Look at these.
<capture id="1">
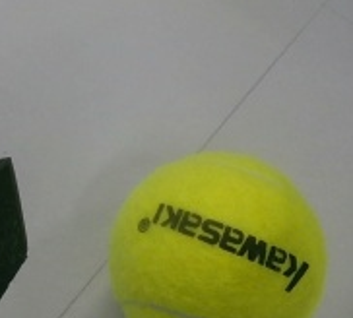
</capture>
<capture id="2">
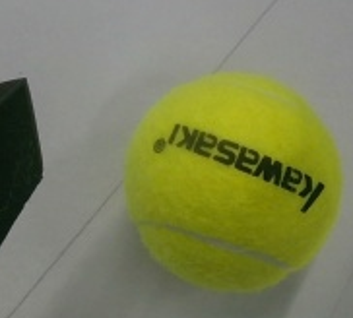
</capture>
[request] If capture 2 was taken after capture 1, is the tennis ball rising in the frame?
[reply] yes
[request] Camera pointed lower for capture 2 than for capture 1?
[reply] yes
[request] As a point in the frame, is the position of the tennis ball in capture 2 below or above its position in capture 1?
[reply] above
